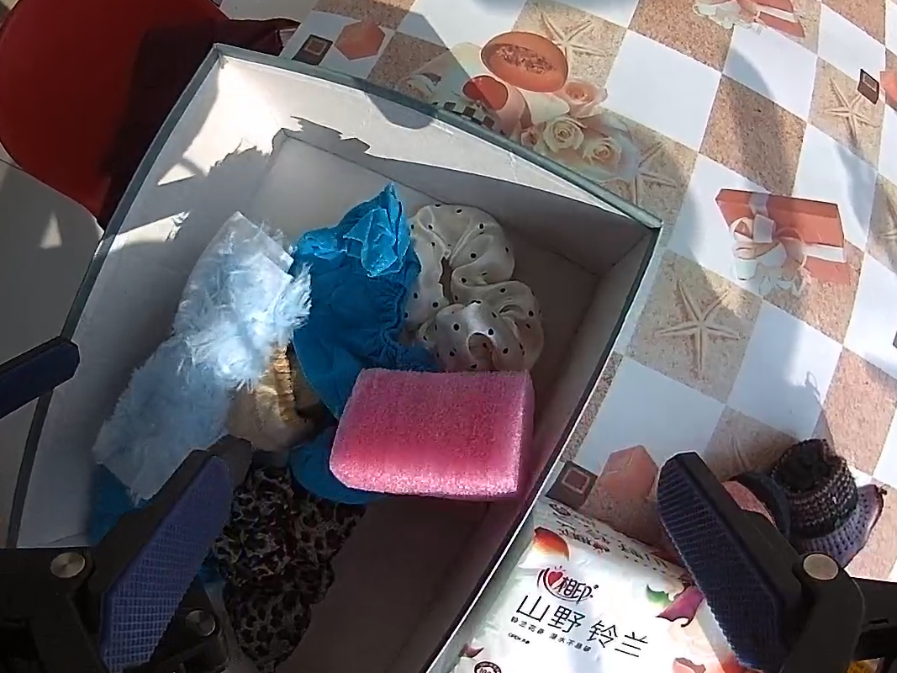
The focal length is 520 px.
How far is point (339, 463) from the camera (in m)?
0.170
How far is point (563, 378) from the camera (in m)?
0.232
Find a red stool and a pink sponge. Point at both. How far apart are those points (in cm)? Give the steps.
Red stool: pixel (103, 39), depth ≈ 46.8 cm
Pink sponge: pixel (440, 435), depth ≈ 16.8 cm
Gap across the image ≈ 55.0 cm
Depth gap = 46.8 - 16.8 = 30.0 cm
Distance = √(gap across the image² + depth gap²) = √(55.0² + 30.0²) = 62.6 cm
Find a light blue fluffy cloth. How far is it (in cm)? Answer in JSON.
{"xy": [239, 310], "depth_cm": 20.2}
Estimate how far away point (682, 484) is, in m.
0.100
